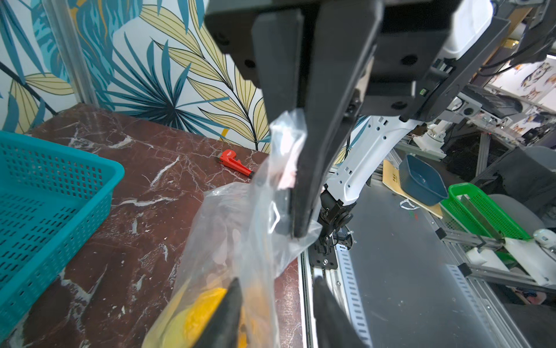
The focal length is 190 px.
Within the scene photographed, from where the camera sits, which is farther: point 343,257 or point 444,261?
point 444,261

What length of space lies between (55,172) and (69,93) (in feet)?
1.236

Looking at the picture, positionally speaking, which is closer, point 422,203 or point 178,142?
point 178,142

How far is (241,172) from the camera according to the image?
0.606 meters

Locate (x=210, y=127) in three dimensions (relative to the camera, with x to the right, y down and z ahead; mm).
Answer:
(-243, -153, 706)

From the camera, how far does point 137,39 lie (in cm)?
54.4

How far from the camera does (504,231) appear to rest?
0.964m

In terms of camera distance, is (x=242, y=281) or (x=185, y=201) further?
(x=185, y=201)

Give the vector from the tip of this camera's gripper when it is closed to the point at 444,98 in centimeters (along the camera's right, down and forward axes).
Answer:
(24.9, -15.4, 19.3)

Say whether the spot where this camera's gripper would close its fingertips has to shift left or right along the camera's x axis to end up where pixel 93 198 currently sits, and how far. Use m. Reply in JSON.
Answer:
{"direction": "left", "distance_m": 0.296}

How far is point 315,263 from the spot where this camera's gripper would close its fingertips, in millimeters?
407

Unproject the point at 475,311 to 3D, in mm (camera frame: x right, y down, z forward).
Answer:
(524, 342, 514)

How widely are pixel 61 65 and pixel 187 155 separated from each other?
1.360ft

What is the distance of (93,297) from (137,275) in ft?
0.193

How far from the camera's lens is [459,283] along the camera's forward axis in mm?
563

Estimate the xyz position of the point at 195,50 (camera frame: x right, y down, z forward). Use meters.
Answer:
(-0.235, -0.329, 0.557)

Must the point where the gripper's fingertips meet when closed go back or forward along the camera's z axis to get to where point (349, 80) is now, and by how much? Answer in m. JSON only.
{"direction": "back", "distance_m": 0.026}

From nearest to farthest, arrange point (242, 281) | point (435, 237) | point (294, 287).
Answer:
point (242, 281) → point (294, 287) → point (435, 237)

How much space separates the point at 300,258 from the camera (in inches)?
18.57

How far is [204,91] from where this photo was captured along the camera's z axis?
2.057ft

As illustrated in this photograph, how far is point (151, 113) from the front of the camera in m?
0.678

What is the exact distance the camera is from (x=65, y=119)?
54.7 cm

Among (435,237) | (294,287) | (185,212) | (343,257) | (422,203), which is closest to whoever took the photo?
(294,287)

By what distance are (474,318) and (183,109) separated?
39.74 inches

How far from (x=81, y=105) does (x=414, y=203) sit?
121.3 centimetres

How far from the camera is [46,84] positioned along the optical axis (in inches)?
20.72

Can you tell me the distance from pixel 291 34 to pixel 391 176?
928 millimetres
